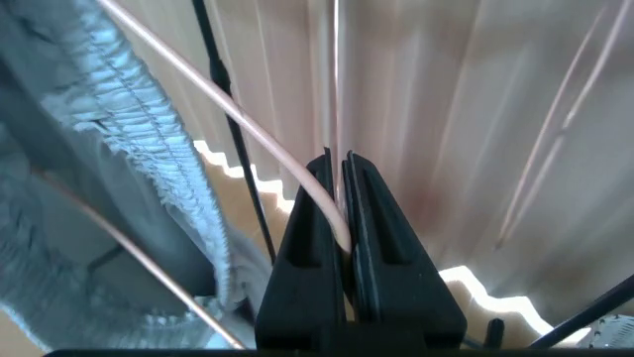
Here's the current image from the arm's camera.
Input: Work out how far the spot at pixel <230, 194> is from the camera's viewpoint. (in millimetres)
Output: about 1381mm
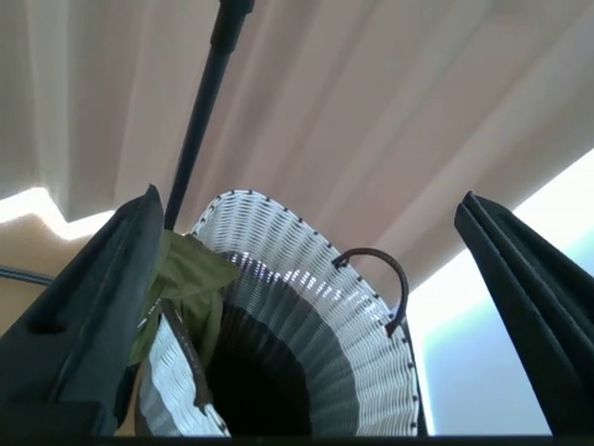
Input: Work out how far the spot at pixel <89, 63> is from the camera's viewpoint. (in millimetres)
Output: about 701mm
